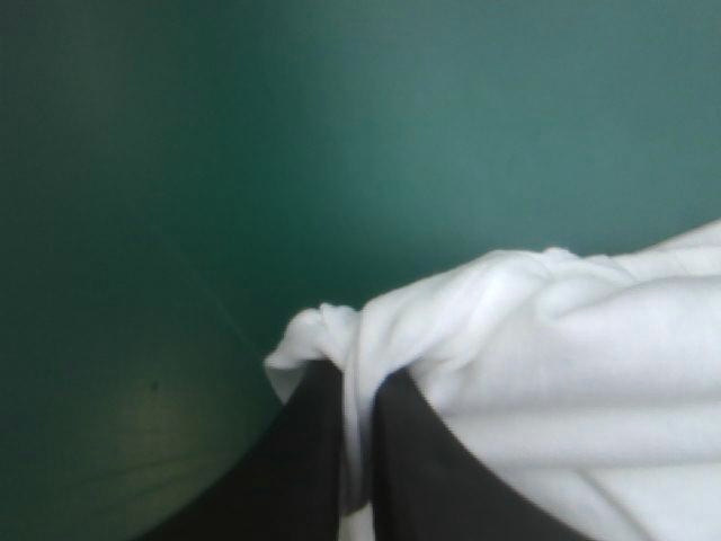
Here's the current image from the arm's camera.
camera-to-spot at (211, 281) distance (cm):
20.3
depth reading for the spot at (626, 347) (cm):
12.2
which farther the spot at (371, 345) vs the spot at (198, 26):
spot at (198, 26)
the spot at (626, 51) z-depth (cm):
18.8
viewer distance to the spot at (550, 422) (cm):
12.4
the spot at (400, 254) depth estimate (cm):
19.4
